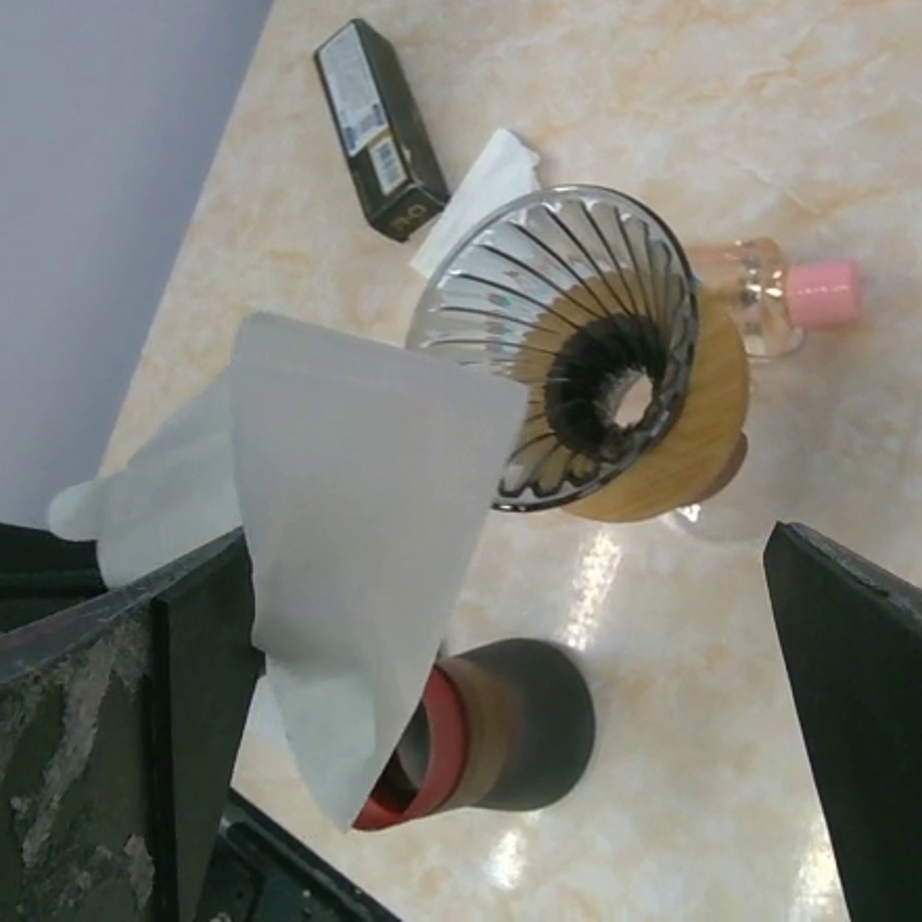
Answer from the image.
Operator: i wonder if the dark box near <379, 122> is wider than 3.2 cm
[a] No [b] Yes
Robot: b
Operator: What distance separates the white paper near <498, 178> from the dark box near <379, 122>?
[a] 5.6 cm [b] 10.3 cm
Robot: b
